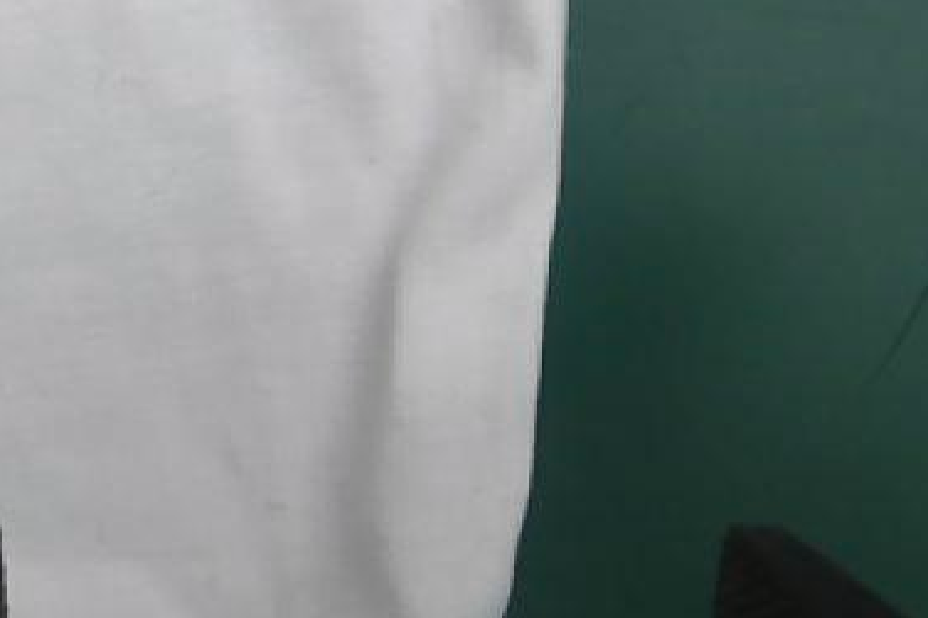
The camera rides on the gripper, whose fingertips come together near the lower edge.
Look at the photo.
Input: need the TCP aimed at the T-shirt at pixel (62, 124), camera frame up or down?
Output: Up
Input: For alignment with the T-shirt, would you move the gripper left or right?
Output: Left
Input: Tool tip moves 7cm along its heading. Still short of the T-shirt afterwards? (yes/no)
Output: Yes
